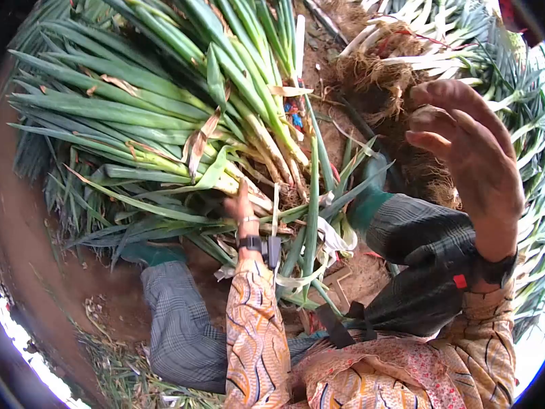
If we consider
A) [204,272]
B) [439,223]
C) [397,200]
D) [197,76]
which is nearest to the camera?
[439,223]

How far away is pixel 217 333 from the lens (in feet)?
1.271

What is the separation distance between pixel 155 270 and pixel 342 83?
2.536 feet

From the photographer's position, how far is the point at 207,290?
764mm

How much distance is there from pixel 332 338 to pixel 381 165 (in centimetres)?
47.7

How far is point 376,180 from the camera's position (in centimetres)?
53.6

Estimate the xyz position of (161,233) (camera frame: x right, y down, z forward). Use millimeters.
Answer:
(-359, 95, 610)

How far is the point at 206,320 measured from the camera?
1.445ft

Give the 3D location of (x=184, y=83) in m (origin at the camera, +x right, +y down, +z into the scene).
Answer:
(-0.186, -0.256, 0.363)

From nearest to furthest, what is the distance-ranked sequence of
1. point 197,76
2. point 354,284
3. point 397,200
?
point 197,76, point 397,200, point 354,284

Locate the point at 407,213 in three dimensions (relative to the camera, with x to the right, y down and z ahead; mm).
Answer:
(250, 17, 329)

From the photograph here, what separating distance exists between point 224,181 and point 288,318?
2.004 ft

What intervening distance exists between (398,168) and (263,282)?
0.548 metres

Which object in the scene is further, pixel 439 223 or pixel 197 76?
pixel 197 76

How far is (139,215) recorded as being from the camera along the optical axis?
1.747 feet

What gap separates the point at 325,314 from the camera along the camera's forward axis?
1.229 feet

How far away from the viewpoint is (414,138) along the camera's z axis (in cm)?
14.9

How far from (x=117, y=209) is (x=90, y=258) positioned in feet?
1.834

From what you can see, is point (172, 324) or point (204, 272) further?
point (204, 272)

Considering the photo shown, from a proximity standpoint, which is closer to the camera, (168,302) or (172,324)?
(172,324)

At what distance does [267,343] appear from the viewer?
0.858 feet

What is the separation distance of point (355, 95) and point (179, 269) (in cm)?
74.5

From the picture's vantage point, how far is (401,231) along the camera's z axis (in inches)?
12.37
